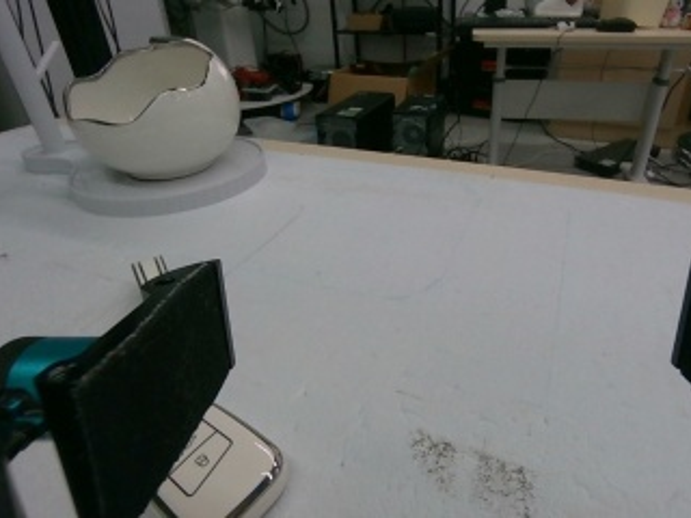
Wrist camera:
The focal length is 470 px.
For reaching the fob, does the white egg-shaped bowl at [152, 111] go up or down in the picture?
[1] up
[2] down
2
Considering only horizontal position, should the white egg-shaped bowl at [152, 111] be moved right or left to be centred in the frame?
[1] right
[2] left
1
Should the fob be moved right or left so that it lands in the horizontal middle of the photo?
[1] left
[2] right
2
